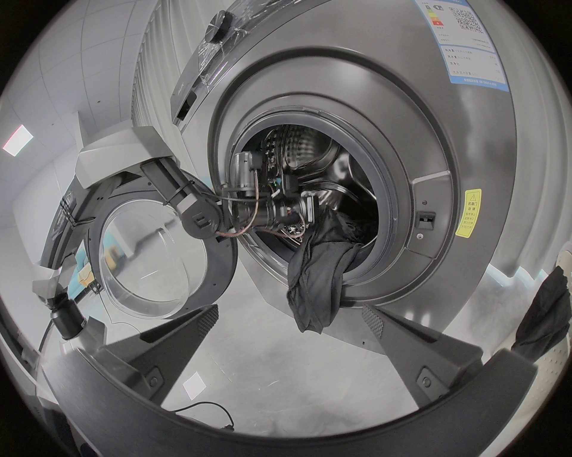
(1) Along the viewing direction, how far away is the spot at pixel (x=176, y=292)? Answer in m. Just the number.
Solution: 0.370
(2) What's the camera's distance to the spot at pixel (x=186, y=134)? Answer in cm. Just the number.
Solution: 31.5
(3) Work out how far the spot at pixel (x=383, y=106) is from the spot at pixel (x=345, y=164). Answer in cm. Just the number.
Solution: 33.2
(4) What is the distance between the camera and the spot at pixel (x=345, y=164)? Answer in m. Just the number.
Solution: 0.421
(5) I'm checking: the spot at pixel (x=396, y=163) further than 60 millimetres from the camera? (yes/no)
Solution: Yes.
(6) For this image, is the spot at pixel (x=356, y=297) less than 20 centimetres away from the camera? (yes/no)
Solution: No.
